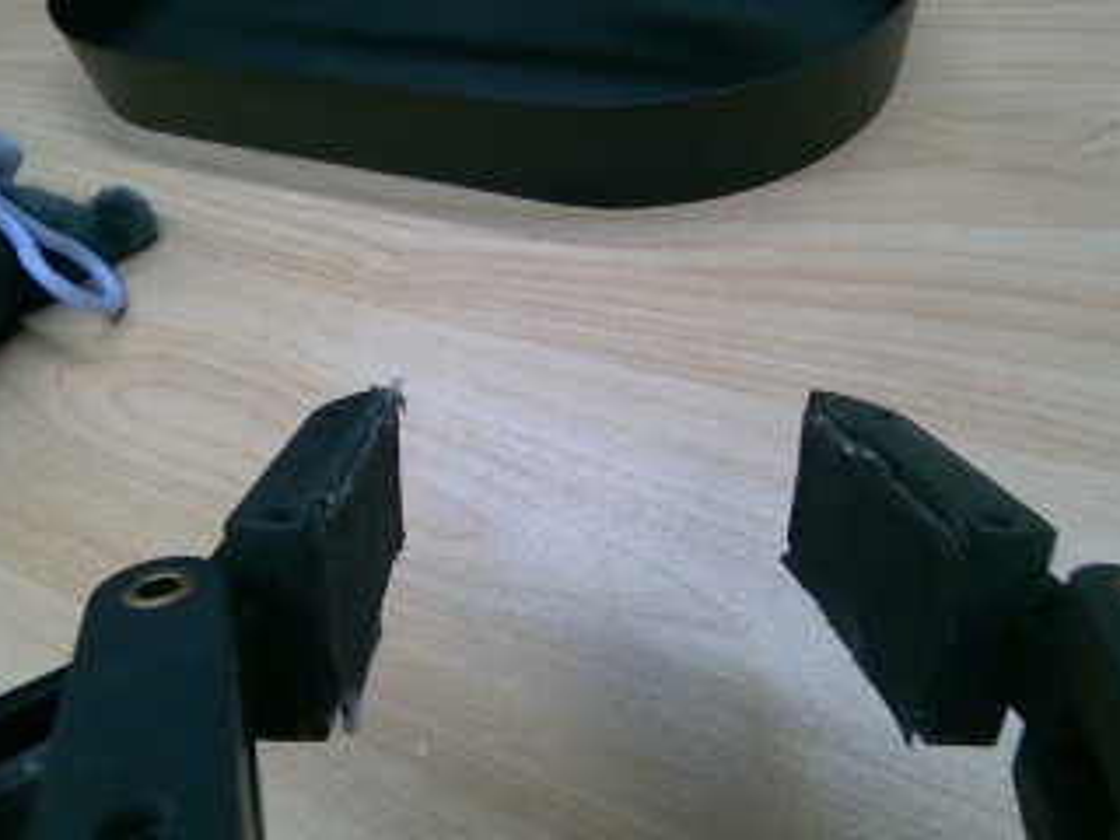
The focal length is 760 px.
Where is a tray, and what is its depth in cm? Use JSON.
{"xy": [439, 117], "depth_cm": 19.6}
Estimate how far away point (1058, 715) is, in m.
0.07
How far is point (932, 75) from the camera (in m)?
0.21
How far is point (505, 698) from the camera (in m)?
0.13
